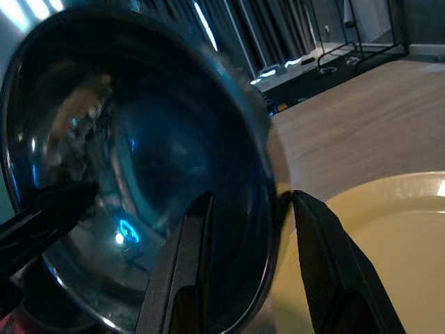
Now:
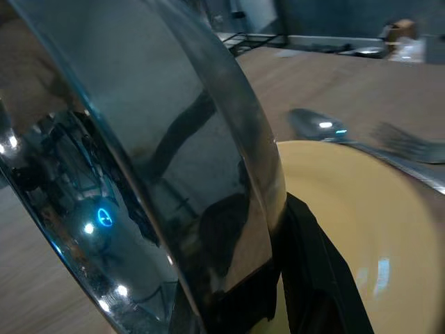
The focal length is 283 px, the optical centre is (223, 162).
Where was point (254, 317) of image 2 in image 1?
on the gripper
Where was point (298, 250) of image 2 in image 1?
on the gripper
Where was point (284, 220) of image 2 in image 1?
on the gripper
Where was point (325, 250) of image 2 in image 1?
on the gripper
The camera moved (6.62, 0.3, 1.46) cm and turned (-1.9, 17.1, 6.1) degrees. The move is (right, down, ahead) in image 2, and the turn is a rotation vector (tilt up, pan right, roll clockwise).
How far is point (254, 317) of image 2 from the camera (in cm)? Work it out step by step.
In image 1: it moves with the camera, so can't triangulate
Depth ≈ 7.0 cm
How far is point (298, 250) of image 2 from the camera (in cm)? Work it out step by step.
In image 1: it moves with the camera, so can't triangulate
Depth ≈ 6.9 cm
